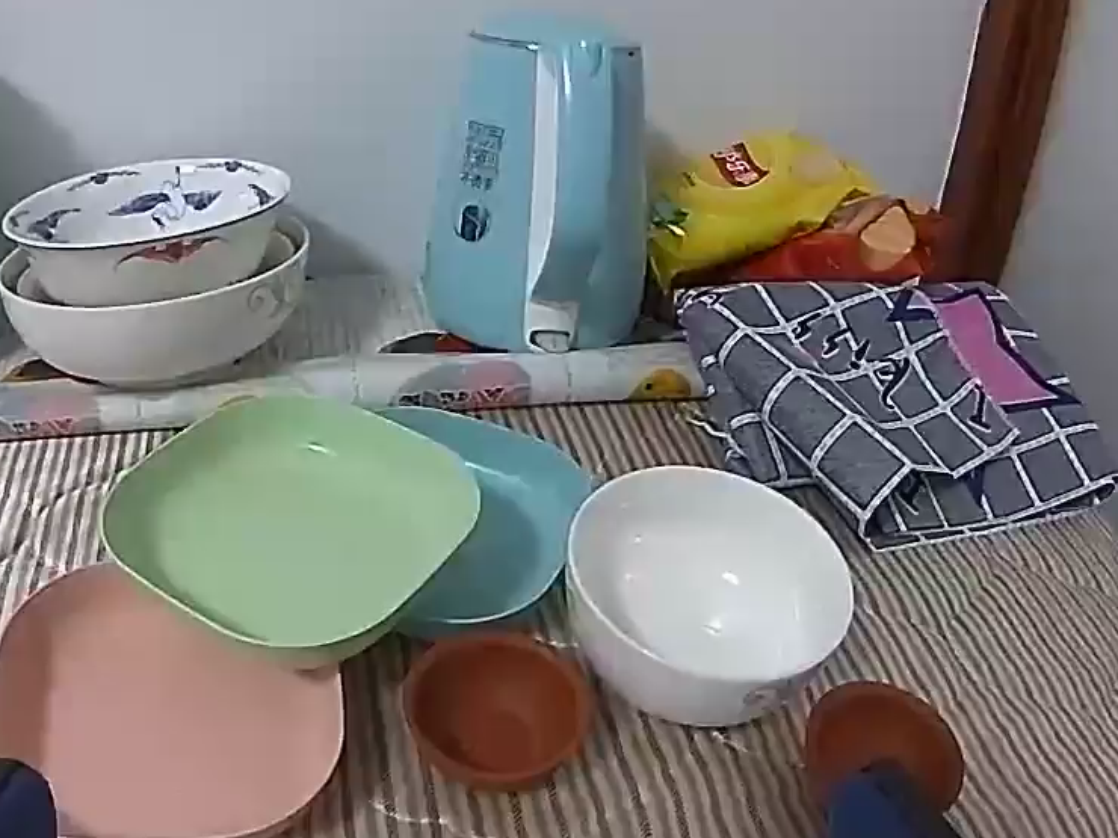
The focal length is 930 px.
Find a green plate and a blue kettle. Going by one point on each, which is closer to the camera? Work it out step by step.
Green plate: pixel (287, 524), depth ≈ 41.0 cm
Blue kettle: pixel (541, 189), depth ≈ 50.8 cm
Depths: 41.0 < 50.8
Answer: green plate
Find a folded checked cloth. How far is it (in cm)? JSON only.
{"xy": [898, 408], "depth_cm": 51.3}
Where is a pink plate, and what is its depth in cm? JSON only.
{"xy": [165, 728], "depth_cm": 35.7}
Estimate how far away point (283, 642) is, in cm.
32.3
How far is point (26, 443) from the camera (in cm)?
50.2
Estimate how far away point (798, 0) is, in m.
0.610
